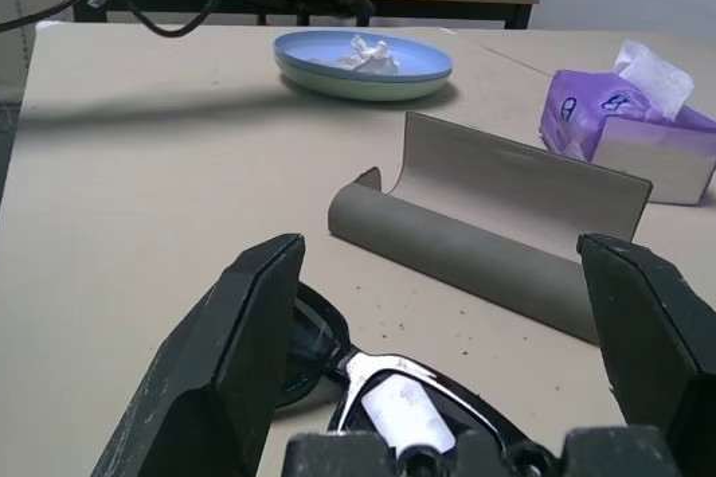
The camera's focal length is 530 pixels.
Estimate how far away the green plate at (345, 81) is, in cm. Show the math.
Real span ≈ 14.5 cm
Edges: (283, 75), (433, 91)
Apparent span = sqrt((433 - 283)^2 + (91 - 75)^2) = 151 px
Depth = focal length * real span / apparent span = 530 * 14.5 / 151 = 50.9 cm
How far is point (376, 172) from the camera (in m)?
0.32
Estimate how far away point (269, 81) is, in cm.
52.2
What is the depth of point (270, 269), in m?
0.10
